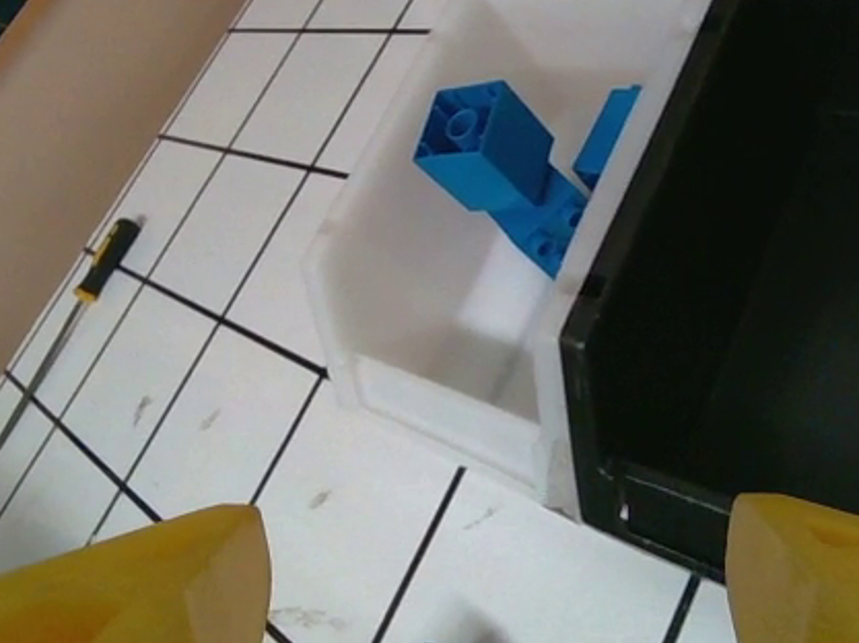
<question>To put the black container at (802,318) at the image centre by sliding the object itself, should it move right or left?
Options: right | left</question>
<answer>left</answer>
<question>Swinging the camera right or left: which one points it more at the black container at (802,318)?
Options: left | right</question>
<answer>right</answer>
